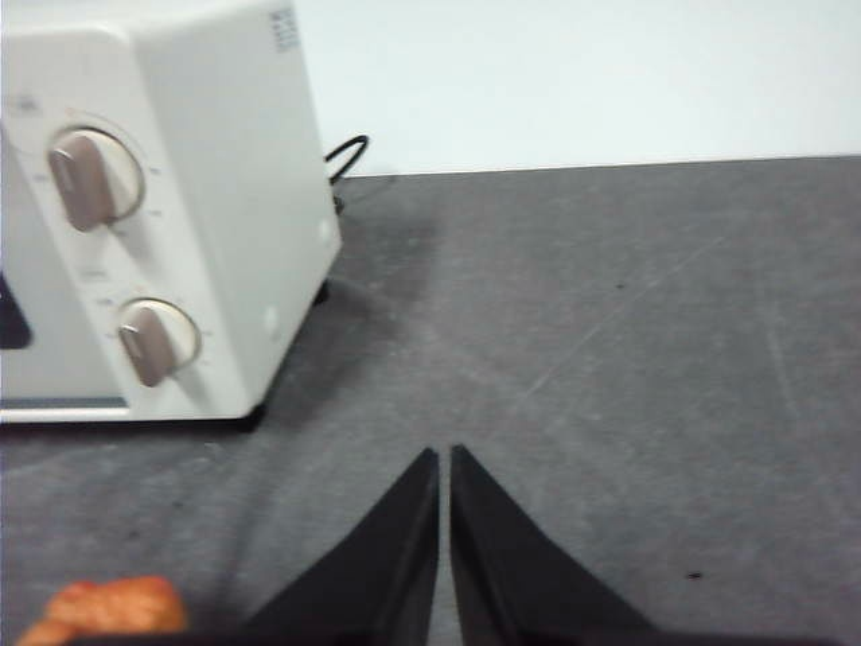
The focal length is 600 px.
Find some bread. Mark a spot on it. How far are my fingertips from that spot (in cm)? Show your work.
Where the fingertips would meet: at (446, 466), depth ~ 12.3 cm
Bread: at (106, 614), depth ~ 20.7 cm
Forward = object depth - fingertip depth = 20.7 - 12.3 = 8.4 cm
Right of the fingertips ~ -11.5 cm
Down from the fingertips ~ 7.1 cm
Distance = sqrt(forward**2 + right**2 + down**2) = sqrt(8.4**2 + (-11.5)**2 + 7.1**2) = 15.9 cm
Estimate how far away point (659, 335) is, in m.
0.389
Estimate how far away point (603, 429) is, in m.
0.318
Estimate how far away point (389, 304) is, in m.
0.451
